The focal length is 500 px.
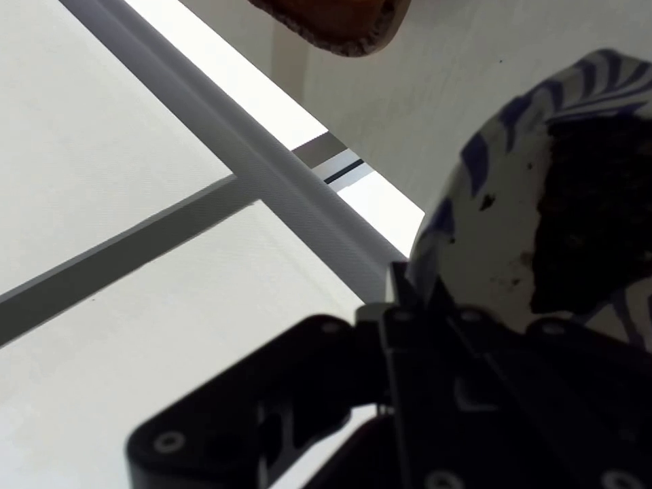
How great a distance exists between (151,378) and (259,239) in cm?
20.8

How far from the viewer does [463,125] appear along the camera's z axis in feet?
1.450

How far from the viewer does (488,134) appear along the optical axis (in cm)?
13.8

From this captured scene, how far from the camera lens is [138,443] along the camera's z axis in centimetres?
8.2

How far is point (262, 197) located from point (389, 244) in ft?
0.578

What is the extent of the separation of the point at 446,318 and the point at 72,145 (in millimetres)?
640

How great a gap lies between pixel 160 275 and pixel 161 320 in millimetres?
55

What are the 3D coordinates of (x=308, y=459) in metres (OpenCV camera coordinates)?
(-0.004, 0.049, 0.112)

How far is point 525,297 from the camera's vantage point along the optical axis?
195mm

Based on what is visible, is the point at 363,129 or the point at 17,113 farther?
the point at 17,113

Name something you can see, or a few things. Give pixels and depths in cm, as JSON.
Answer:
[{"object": "patterned bowl", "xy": [493, 238], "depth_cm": 17.8}]

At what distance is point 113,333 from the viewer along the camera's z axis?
514mm

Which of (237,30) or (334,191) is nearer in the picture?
(237,30)

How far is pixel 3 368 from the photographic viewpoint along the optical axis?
1.545 feet

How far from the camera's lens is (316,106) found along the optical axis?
57.4cm

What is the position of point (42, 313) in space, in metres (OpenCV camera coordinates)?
(-0.290, 0.071, 0.506)

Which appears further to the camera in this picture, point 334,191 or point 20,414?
point 334,191

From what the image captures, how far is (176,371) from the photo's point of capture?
20.03 inches
